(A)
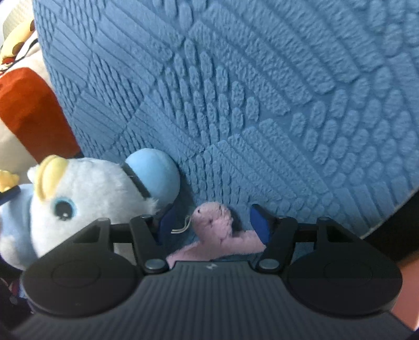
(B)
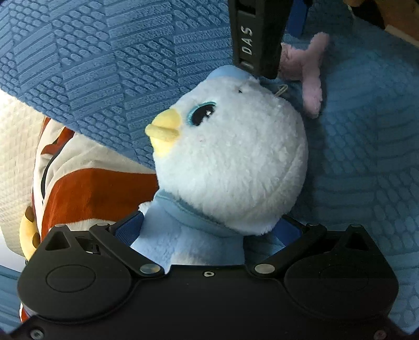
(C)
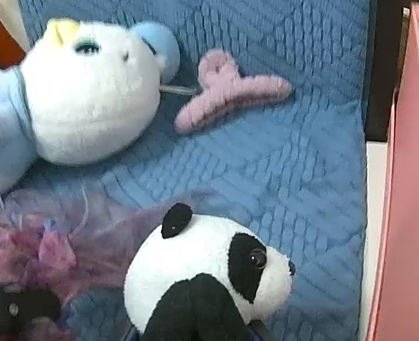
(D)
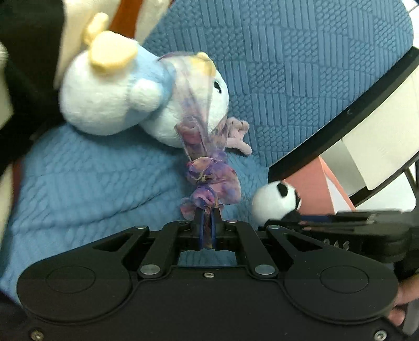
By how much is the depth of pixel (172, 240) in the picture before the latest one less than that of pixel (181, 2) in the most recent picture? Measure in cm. 8 cm.
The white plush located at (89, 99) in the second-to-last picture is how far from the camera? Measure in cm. Approximately 32 cm.
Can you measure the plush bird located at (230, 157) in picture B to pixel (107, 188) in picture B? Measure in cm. Approximately 21 cm.
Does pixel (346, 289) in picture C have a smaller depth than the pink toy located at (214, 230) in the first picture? No.
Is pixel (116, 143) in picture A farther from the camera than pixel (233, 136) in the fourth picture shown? No.
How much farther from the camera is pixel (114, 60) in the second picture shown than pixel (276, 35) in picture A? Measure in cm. 8 cm.
